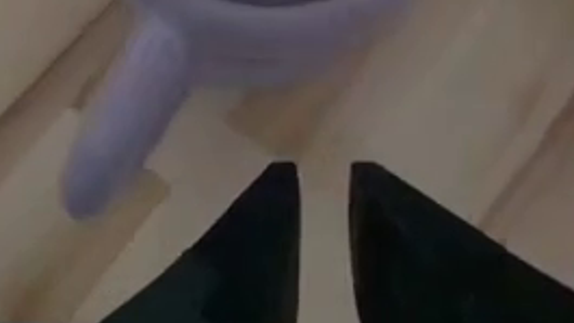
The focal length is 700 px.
### For the log: distance between pixel x=338, y=304 and pixel x=486, y=183 (cm)?
6.7 centimetres

### Pixel x=161, y=107 is how far from the camera (cm)?
15.0 centimetres

### please estimate depth for pixel x=61, y=137
Report lengths in cm.
23.8 centimetres

### Judging from the image, how far is pixel x=89, y=256 from pixel x=14, y=159 (cm)?
4.2 centimetres

### Depth estimate for pixel x=486, y=183, please. Report lengths in cm.
25.4 centimetres

### What's the depth to pixel x=89, y=256 (cm)?
24.0 centimetres

### How far away from the viewer does pixel x=297, y=107 sit (cm)?
24.6 centimetres

